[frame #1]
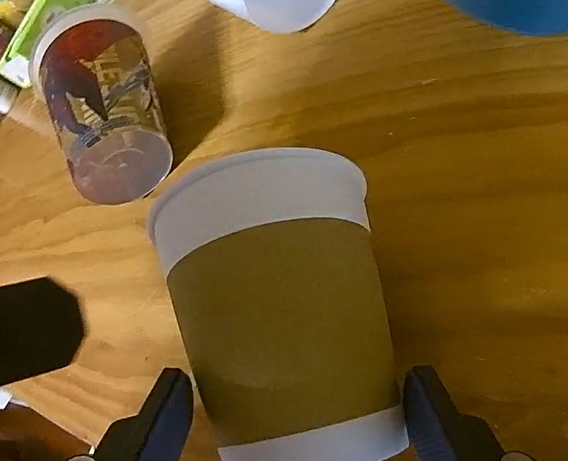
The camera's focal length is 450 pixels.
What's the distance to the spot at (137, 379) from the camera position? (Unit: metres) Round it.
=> roughly 0.20 meters
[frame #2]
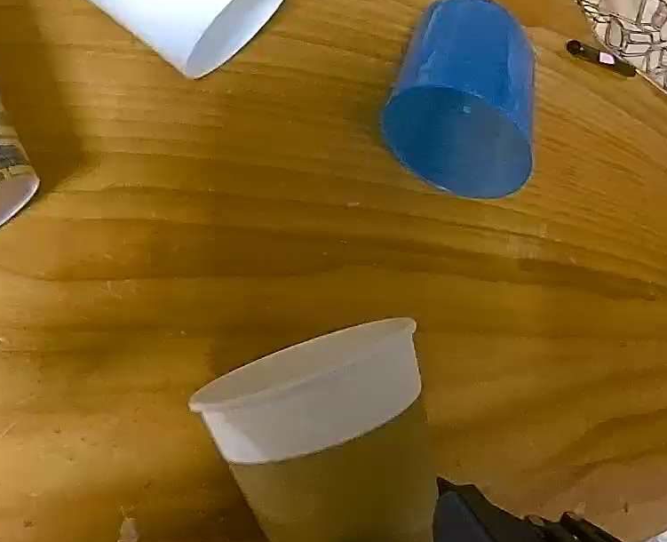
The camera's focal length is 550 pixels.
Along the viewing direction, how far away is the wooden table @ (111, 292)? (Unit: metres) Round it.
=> roughly 0.18 meters
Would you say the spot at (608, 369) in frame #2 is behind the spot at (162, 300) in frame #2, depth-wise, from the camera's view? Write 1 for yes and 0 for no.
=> 1
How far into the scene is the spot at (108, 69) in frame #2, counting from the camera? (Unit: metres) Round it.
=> roughly 0.20 meters
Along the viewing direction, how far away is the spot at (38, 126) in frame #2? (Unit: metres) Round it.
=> roughly 0.18 meters
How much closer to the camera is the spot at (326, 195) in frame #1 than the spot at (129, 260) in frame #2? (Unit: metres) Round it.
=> 0.07 meters
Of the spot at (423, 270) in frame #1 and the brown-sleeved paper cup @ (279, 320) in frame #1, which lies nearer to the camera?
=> the brown-sleeved paper cup @ (279, 320) in frame #1
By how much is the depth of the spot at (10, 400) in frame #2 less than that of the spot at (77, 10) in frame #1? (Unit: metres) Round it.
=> 0.09 meters
